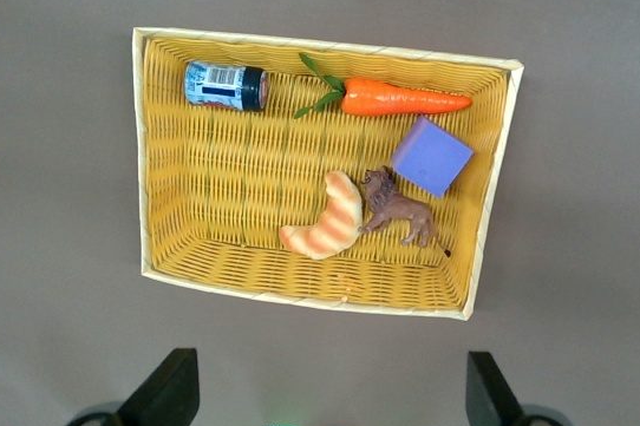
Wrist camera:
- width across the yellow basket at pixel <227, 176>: 14.8 inches
